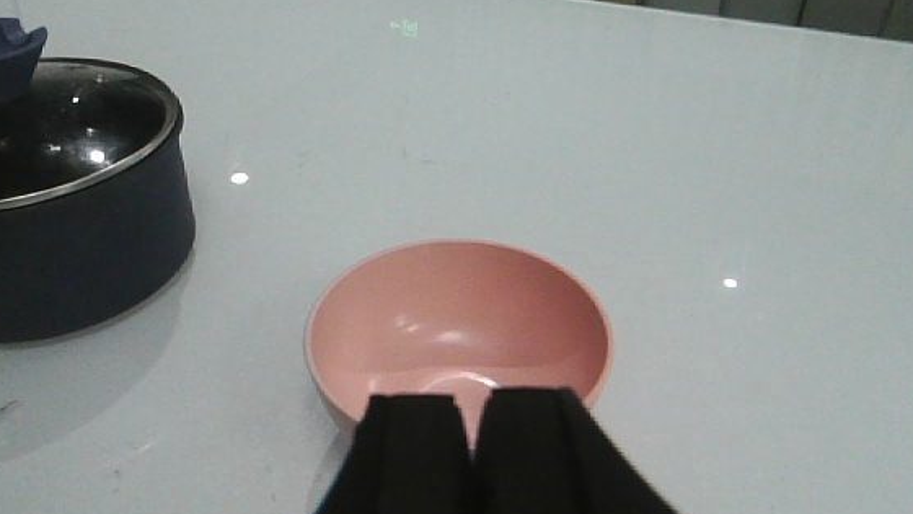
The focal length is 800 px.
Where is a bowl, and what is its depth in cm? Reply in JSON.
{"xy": [458, 325], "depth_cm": 41.0}
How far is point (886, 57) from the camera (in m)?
0.73
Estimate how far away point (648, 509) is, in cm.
8.5
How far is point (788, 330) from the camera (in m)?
0.44
